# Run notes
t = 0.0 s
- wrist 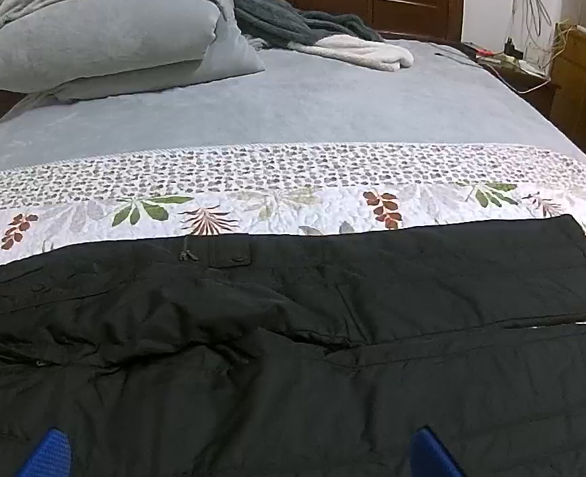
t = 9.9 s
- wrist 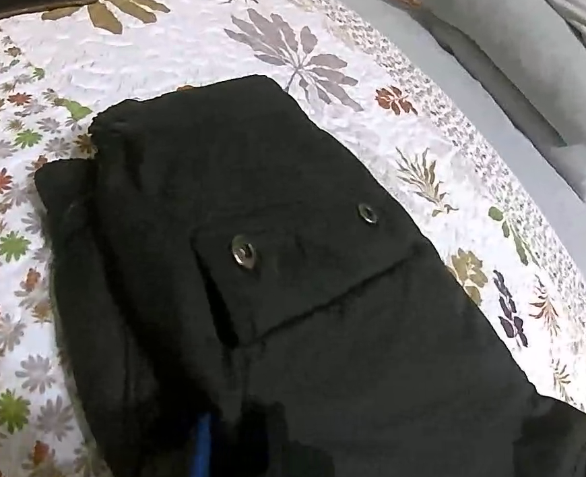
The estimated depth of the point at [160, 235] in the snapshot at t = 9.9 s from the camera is 13.8 cm.
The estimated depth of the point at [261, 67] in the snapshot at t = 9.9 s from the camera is 34.5 cm.
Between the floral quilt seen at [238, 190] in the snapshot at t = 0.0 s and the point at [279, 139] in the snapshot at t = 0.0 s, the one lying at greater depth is the point at [279, 139] in the snapshot at t = 0.0 s.
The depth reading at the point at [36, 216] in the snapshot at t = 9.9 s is 14.8 cm.
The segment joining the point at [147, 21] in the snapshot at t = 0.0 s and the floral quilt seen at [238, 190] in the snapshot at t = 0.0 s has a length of 63.1 cm.
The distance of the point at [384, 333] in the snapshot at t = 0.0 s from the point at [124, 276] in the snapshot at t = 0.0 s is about 30.5 cm.
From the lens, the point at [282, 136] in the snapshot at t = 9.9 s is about 20.7 cm away.
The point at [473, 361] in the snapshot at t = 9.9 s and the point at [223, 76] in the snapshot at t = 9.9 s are 25.8 cm apart.
